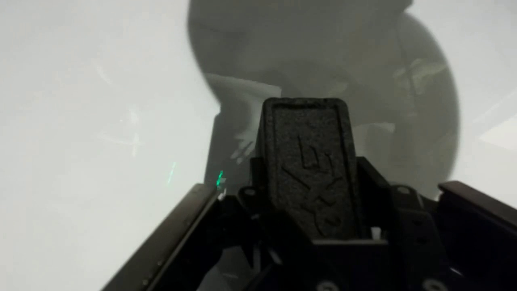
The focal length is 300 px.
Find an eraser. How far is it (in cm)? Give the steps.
Pixel: (309, 133)
Edge pixels: (266, 170), (355, 166)
Size in pixels = √((355 - 266)² + (170 - 166)²) = 89 px
True size ≈ 4.4 cm
Depth = focal length × true size / size in pixels = 300 × 4.4 / 89 = 14.8 cm
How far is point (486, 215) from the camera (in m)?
0.11
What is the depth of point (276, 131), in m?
0.16
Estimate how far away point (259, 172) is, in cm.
14.2
